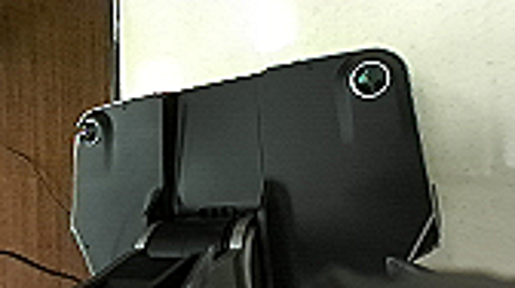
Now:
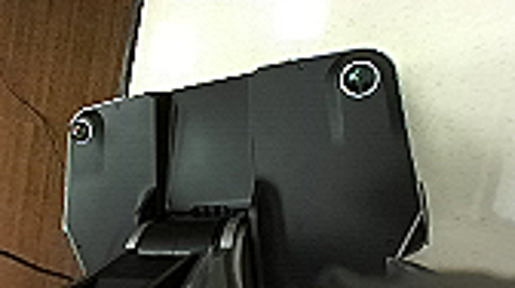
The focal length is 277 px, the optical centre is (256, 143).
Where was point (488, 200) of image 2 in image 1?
[495, 153]
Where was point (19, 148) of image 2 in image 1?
[26, 205]
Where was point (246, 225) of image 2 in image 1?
[255, 226]
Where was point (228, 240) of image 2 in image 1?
[237, 242]
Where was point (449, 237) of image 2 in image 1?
[465, 198]
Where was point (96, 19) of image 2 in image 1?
[77, 65]
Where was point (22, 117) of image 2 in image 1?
[24, 173]
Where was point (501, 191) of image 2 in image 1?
[504, 141]
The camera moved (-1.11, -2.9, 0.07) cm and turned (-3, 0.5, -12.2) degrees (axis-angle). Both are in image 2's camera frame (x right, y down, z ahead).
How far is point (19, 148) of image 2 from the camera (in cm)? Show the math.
Same point in image 1: (26, 205)
Lens distortion: small
Without the rotation = (26, 205) rotated by (3, -0.5, 12.2) degrees = (17, 140)
Disparity in y = 140 - 148 = -8 px, too small to triangulate
Estimated depth ≈ 99.9 cm
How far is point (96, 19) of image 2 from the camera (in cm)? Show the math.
Same point in image 1: (77, 65)
Lens distortion: small
Without the rotation = (77, 65) rotated by (3, -0.5, 12.2) degrees = (93, 11)
Disparity in y = 11 - 19 = -8 px, too small to triangulate
Estimated depth ≈ 92.6 cm
